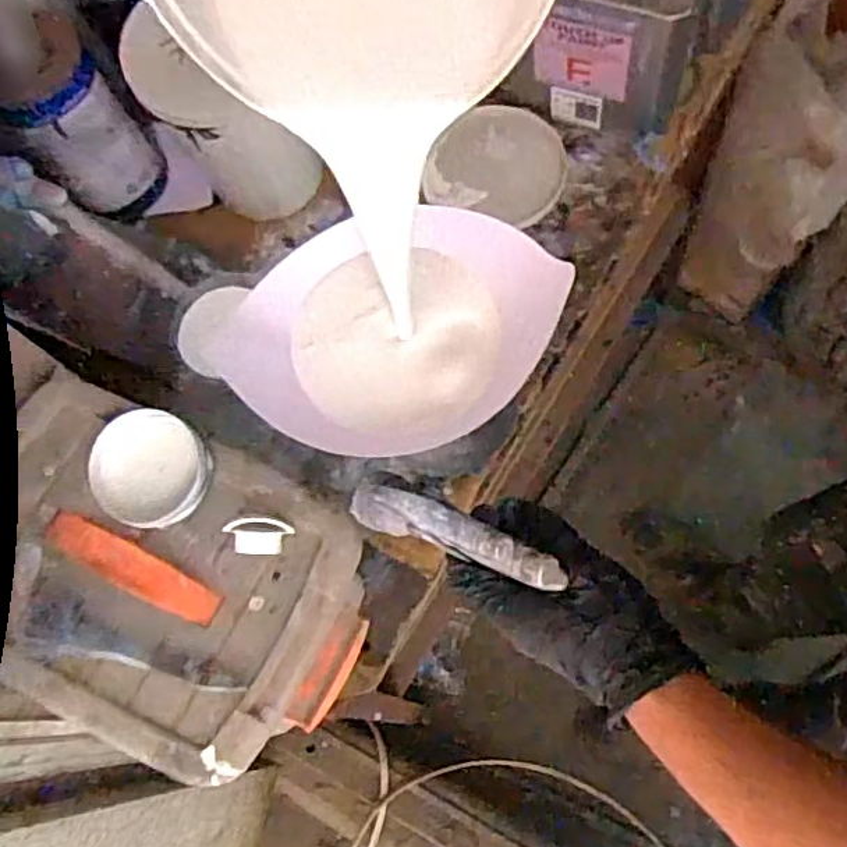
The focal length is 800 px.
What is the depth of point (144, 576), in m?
0.538
